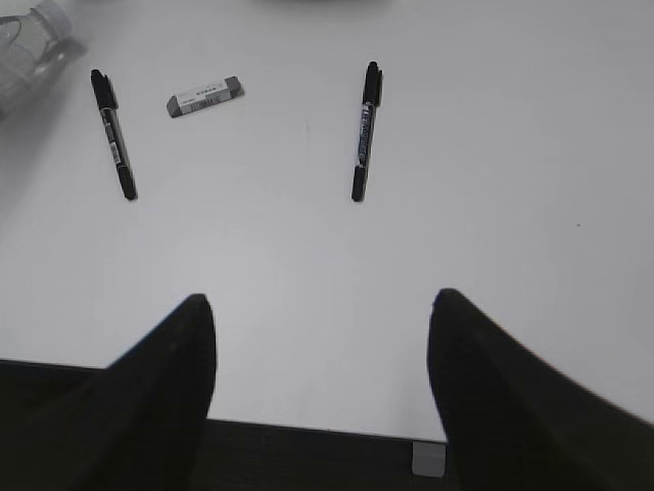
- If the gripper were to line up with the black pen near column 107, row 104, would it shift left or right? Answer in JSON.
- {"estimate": "left"}
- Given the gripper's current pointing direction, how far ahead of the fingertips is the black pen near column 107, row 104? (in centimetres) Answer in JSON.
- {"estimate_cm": 33.4}
